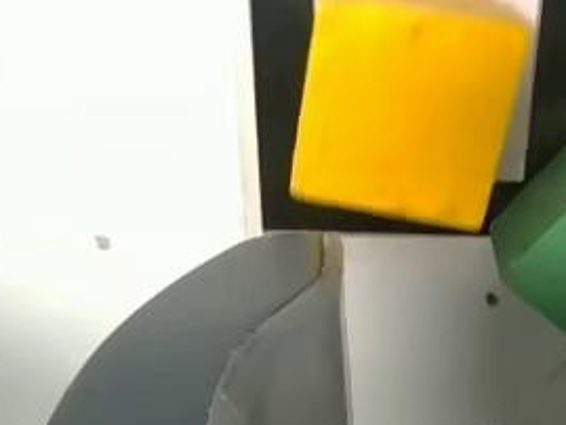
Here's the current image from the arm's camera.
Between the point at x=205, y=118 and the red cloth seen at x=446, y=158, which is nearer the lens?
can't see any red cloth

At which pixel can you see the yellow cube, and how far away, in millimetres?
x=409, y=99, 158 millimeters

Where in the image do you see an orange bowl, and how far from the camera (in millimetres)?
orange bowl not found

